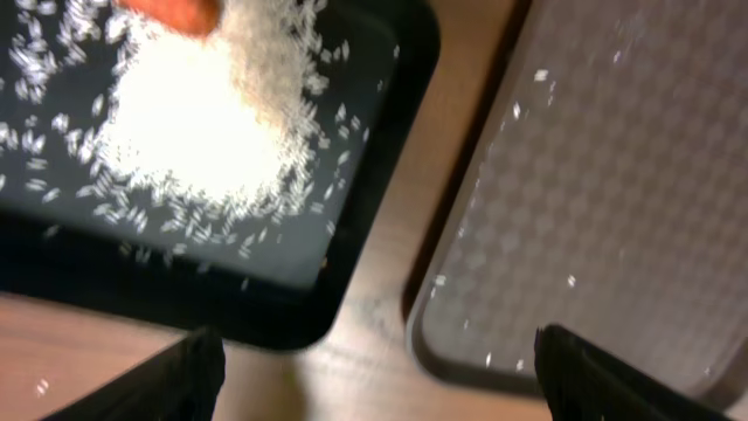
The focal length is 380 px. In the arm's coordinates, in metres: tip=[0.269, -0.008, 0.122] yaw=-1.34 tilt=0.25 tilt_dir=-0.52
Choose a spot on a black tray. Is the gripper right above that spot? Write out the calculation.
Black tray: at (269, 311)
Going straight down, the gripper lands at: (336, 208)
Error right in the image: about -0.042 m
Error up in the image: about -0.063 m
Image right, in the arm's axes = (cos(yaw), sin(yaw)) = (cos(-1.34), sin(-1.34)) = (0.229, -0.973)
Image up, in the arm's axes = (-sin(yaw), cos(yaw)) = (0.973, 0.229)
Move = error right * image right + error up * image up = -0.042 * (0.229, -0.973) + (-0.063) * (0.973, 0.229) = (-0.071, 0.026) m
New position = tip + move = (0.269, -0.008) + (-0.071, 0.026) = (0.198, 0.018) m
Length of the move = sqrt((-0.071)^2 + 0.026^2) = 0.076 m
Lined up (within 0.02 m)? 0.076 >= 0.02, so no
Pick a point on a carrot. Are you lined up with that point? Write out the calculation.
Carrot: at (191, 16)
Going straight down, the gripper lands at: (336, 208)
Error right in the image: about -0.062 m
Error up in the image: about 0.094 m
Image right, in the arm's axes = (cos(yaw), sin(yaw)) = (cos(-1.34), sin(-1.34)) = (0.229, -0.973)
Image up, in the arm's axes = (-sin(yaw), cos(yaw)) = (0.973, 0.229)
Move = error right * image right + error up * image up = -0.062 * (0.229, -0.973) + 0.094 * (0.973, 0.229) = (0.077, 0.082) m
New position = tip + move = (0.269, -0.008) + (0.077, 0.082) = (0.346, 0.074) m
Length of the move = sqrt(0.077^2 + 0.082^2) = 0.112 m
Lined up (within 0.02 m)? 0.112 >= 0.02, so no
